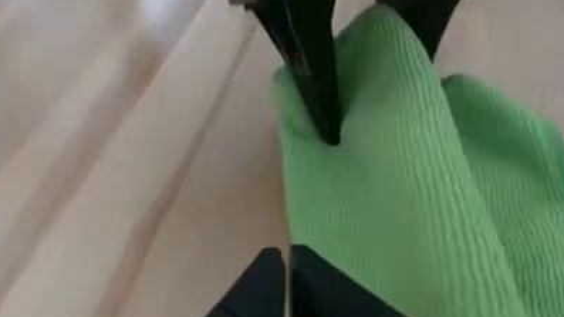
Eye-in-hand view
Operator: Which is closer to the camera if you compare the surface at (174, 86) and the surface at (557, 159)?
Robot: The surface at (557, 159)
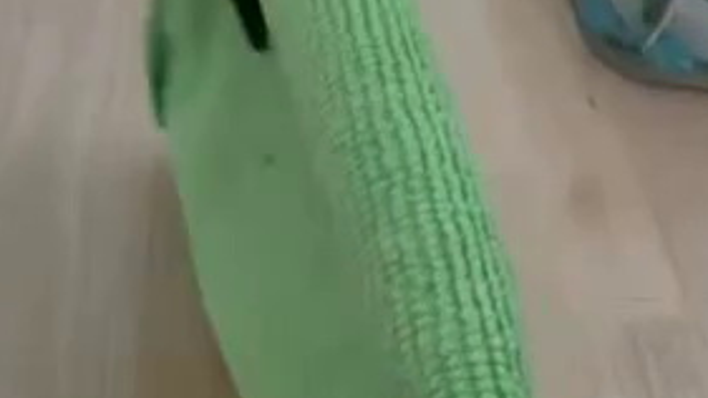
Operator: Which is closer to the camera if you compare the surface at (54, 144) and the surface at (117, 301)?
Robot: The surface at (117, 301)
